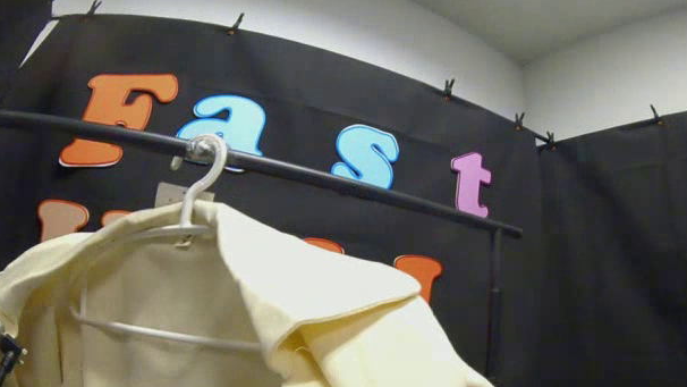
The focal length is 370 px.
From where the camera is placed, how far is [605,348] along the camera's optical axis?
0.894 m

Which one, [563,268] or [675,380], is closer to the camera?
[675,380]

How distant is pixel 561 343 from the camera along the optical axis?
3.471 feet

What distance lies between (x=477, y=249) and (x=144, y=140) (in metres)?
1.101

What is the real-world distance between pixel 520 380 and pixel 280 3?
7.787 feet

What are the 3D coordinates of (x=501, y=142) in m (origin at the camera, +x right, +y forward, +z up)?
(0.614, 1.336, 0.249)

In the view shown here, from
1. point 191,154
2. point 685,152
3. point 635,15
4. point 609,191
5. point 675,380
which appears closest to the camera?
point 191,154

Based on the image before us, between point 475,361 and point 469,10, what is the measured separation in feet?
7.737

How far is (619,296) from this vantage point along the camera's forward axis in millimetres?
934

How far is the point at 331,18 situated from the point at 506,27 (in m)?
1.187

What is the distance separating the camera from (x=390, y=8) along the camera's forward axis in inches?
79.58

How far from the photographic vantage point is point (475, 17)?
2.120m

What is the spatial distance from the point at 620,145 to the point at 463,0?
156.0 centimetres

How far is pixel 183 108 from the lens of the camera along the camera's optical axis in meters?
0.933

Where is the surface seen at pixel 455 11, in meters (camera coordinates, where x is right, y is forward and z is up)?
(0.670, 2.132, 1.452)

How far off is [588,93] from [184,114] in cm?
202.0

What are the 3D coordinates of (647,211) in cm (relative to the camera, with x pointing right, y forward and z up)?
(105.2, 94.4, -2.4)

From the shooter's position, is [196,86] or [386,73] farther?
[386,73]

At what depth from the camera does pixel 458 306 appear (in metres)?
1.079

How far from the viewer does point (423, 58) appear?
2019 mm

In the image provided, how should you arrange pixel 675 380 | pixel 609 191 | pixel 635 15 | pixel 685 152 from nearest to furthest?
pixel 675 380 → pixel 685 152 → pixel 609 191 → pixel 635 15

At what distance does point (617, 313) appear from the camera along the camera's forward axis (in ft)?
3.005
